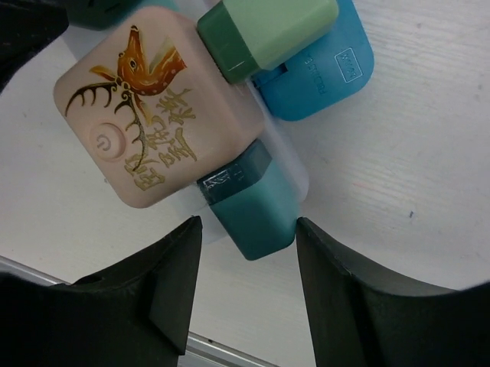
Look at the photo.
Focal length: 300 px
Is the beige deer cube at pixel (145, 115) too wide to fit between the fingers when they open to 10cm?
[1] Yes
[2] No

2

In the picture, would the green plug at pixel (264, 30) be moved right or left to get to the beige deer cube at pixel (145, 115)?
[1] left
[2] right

1

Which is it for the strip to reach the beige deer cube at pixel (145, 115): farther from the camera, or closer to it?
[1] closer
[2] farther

1

